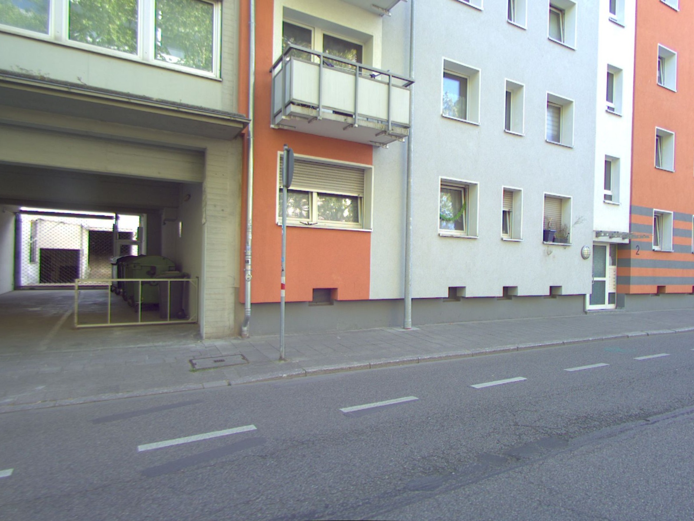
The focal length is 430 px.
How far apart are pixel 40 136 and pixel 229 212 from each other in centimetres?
314

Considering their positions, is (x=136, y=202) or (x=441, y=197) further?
(x=136, y=202)

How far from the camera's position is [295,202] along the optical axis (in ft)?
29.1

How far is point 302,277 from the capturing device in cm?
850

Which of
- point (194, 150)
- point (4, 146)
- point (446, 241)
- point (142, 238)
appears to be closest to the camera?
point (4, 146)

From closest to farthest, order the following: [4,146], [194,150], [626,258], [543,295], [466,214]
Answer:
[4,146] → [194,150] → [466,214] → [543,295] → [626,258]

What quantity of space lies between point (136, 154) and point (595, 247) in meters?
13.7

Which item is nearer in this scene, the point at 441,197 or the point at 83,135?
the point at 83,135

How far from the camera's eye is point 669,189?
50.3 feet

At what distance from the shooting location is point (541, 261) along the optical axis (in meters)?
12.0

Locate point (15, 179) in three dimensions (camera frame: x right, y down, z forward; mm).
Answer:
(-8152, -1904, 10641)

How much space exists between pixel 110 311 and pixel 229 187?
514 centimetres

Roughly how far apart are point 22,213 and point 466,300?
19.8 m

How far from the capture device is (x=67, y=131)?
7.27 meters

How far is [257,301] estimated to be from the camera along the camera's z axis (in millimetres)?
8248

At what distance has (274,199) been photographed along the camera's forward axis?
8231 millimetres

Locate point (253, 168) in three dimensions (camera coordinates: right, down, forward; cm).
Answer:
(-174, -165, 799)

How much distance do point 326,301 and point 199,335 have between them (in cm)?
266

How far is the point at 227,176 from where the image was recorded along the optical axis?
7.97 metres

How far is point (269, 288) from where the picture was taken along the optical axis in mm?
8179

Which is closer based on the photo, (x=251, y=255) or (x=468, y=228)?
(x=251, y=255)

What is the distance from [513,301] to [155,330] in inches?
354

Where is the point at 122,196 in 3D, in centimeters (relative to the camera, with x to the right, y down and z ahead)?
(-609, -168, 1171)
